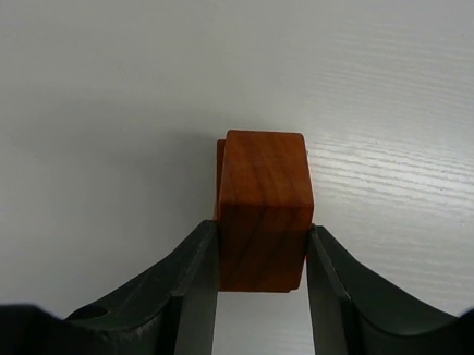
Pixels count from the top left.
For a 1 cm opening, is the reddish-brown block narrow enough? No.
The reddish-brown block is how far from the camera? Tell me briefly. The scene depth at the reddish-brown block is 13.8 cm.
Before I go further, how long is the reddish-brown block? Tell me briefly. Along its longest axis, the reddish-brown block measures 5.9 cm.
